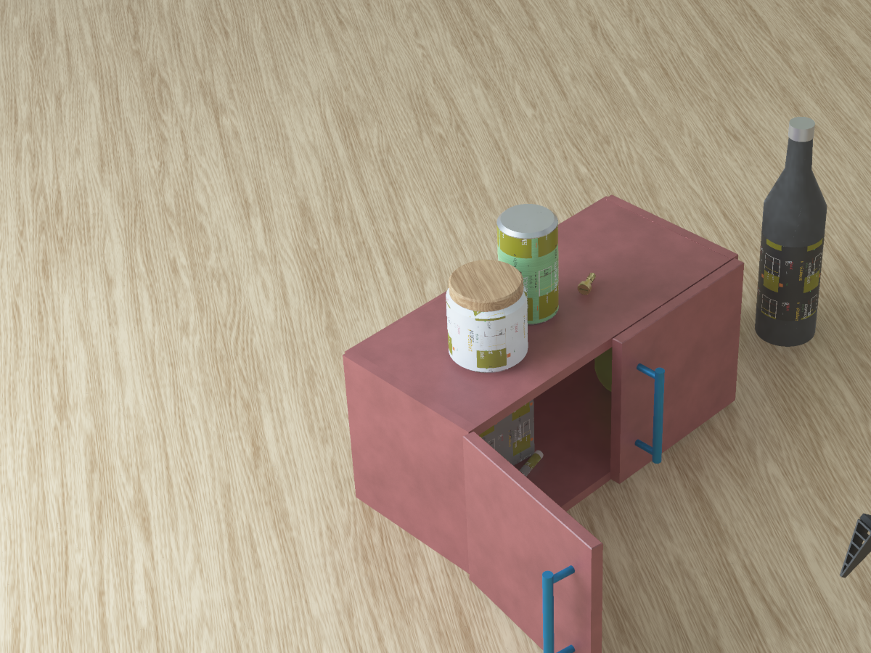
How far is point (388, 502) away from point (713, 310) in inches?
16.97

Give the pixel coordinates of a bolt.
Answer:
(586,284)

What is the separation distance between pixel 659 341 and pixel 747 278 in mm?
432

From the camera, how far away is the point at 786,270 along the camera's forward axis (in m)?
2.249

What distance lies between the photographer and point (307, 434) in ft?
7.274

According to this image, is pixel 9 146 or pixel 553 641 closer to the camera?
pixel 553 641

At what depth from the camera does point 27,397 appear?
2300mm

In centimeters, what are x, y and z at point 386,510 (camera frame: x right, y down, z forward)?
(-5.5, 20.8, 208.2)

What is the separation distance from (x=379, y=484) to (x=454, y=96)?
0.974 m

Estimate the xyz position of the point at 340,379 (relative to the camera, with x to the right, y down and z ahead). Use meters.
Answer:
(-0.119, 0.066, 2.302)

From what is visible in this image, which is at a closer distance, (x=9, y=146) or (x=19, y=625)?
(x=19, y=625)

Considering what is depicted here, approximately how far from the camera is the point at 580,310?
204.7cm

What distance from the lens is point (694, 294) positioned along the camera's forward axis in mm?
2063

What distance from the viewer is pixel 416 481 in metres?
2.005

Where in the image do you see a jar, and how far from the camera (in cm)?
[487, 316], 191.4 cm

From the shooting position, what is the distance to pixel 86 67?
3005mm

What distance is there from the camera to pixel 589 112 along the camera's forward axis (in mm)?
2813

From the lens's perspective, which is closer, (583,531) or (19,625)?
(583,531)

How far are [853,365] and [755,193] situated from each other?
0.411 meters
